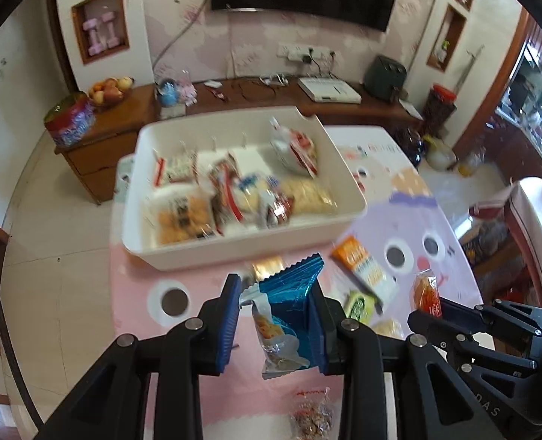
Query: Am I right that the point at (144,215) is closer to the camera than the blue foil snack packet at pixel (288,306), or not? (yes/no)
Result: No.
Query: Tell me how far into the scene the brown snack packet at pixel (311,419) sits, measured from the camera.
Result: Along the camera's viewing axis, the brown snack packet at pixel (311,419) is 213 millimetres out.
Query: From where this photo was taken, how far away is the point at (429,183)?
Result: Looking through the camera, the point at (429,183) is about 1475 millimetres away.
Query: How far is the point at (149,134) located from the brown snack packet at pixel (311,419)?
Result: The real-world distance between the point at (149,134) and the brown snack packet at pixel (311,419) is approximately 507 millimetres.
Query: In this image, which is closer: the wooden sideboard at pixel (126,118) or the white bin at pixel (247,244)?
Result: Between the wooden sideboard at pixel (126,118) and the white bin at pixel (247,244), the one closer to the camera is the white bin.
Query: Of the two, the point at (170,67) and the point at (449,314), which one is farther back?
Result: Of the point at (170,67) and the point at (449,314), the more remote from the camera is the point at (170,67).
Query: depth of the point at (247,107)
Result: By my estimate, the point at (247,107) is 1041 millimetres from the camera.
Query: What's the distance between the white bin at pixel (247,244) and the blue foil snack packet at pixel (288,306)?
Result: A string stretched from the white bin at pixel (247,244) to the blue foil snack packet at pixel (288,306) would measure 178 millimetres.
